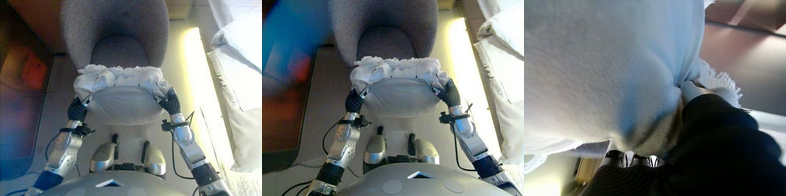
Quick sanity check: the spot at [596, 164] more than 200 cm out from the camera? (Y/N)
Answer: N.
